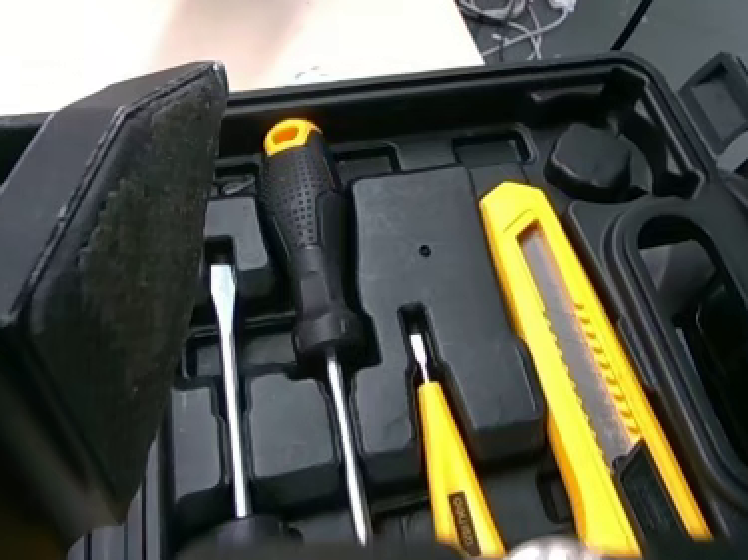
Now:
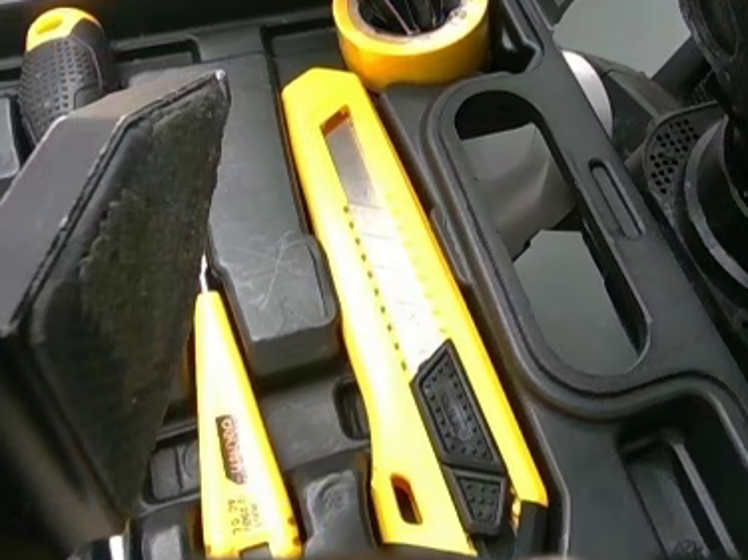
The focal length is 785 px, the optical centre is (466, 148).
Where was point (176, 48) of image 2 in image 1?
[377, 153]
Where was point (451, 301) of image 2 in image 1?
[640, 405]
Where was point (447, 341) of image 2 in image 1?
[641, 441]
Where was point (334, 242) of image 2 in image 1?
[535, 343]
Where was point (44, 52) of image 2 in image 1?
[286, 159]
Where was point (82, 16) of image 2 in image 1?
[312, 127]
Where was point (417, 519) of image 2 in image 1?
out of view
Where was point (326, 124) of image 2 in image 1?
[520, 235]
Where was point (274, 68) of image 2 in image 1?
[471, 181]
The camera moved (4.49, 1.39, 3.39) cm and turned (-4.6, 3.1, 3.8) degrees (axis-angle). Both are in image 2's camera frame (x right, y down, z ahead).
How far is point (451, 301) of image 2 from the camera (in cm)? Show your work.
Match in image 1: (640, 405)
Lens distortion: small
With the camera's turn undone = (640, 405) rotated by (4.6, -3.1, -3.8) degrees = (607, 324)
Parallax in x = 607 − 451 = 156 px
Pixels from centre = 607 − 466 = 141 px
Depth = (focal length × move right − pixels from centre × move ahead) ÷ parallax = (785 × 4.49 − 141 × 3.39) ÷ 156 = (3524.65 − 477.99) ÷ 156 = 3046.66 ÷ 156 = 19.5 cm
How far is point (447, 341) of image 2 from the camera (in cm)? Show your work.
Match in image 1: (641, 441)
Lens distortion: small
With the camera's turn undone = (641, 441) rotated by (4.6, -3.1, -3.8) degrees = (609, 358)
Parallax in x = 609 − 447 = 162 px
Pixels from centre = 609 − 466 = 143 px
Depth = (focal length × move right − pixels from centre × move ahead) ÷ parallax = (785 × 4.49 − 143 × 3.39) ÷ 162 = (3524.65 − 484.77) ÷ 162 = 3039.88 ÷ 162 = 18.8 cm
